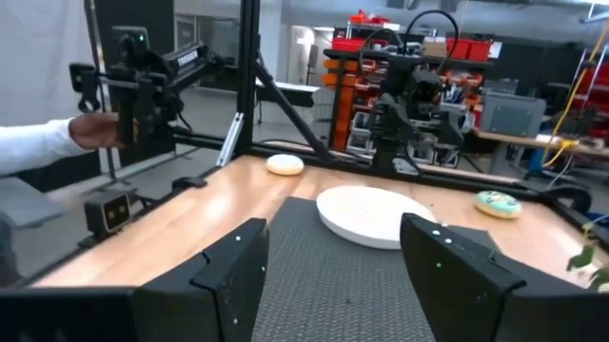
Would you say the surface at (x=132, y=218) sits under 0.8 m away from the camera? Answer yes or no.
Yes.
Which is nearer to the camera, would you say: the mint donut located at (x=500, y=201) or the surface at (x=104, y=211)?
The surface at (x=104, y=211).
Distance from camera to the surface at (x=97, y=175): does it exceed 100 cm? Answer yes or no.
Yes.
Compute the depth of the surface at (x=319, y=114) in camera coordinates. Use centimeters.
Around 283.9 cm.
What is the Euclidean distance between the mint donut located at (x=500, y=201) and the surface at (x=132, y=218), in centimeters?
Around 64.9 cm.
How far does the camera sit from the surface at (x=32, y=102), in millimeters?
Around 1774 mm.
